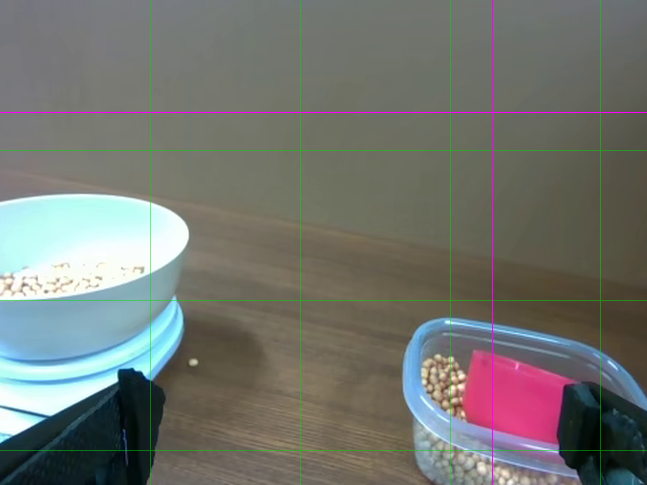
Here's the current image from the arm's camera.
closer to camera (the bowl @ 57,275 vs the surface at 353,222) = bowl @ 57,275
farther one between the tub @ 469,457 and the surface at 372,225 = surface at 372,225
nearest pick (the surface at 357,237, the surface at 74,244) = surface at 74,244
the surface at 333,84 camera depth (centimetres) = 56.2
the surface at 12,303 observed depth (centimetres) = 25.7
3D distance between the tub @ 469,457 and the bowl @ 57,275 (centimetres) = 33.7
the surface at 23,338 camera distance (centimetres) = 27.7
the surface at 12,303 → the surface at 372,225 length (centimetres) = 45.1
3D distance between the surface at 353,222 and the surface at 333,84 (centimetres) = 19.3
